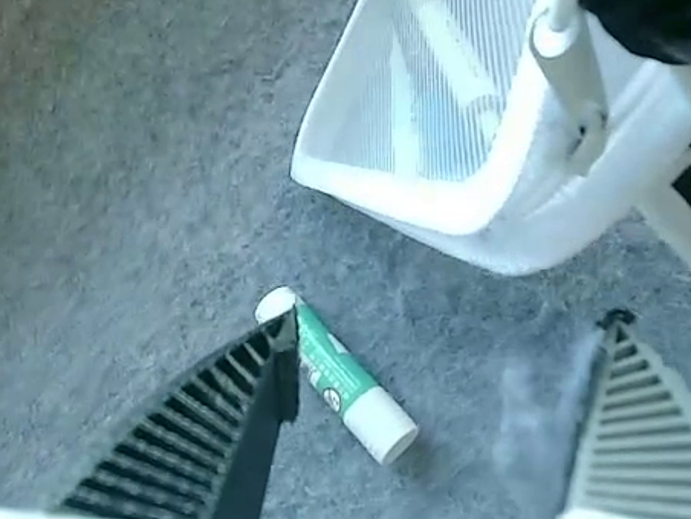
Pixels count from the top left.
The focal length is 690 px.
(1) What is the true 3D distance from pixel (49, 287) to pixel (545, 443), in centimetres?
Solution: approx 27.2 cm
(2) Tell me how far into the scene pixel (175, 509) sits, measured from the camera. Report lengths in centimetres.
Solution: Maybe 8.4 cm.
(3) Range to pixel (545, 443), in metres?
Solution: Roughly 0.251 m from the viewpoint.
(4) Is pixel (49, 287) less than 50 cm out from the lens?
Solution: Yes
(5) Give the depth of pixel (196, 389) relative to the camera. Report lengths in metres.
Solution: The depth is 0.106 m.
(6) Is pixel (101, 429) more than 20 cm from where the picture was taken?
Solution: Yes
